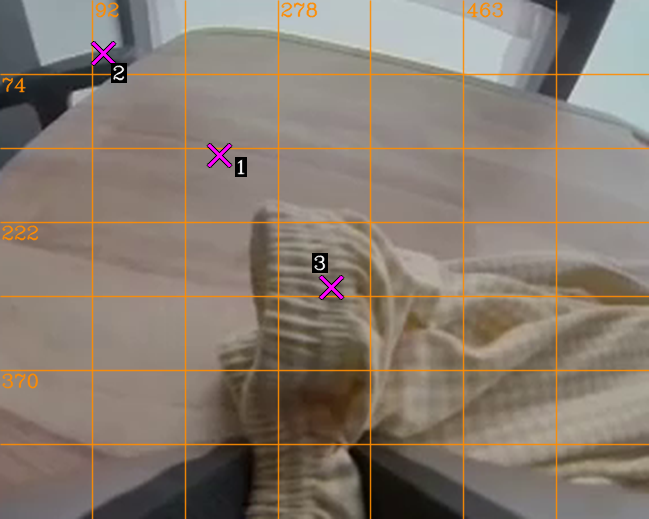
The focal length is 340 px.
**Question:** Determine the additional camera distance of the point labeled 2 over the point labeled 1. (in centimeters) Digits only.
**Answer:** 13.1

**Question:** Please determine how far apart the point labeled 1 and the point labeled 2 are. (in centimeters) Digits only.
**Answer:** 30.9

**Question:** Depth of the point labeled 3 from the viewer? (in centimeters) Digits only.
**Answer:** 9.6

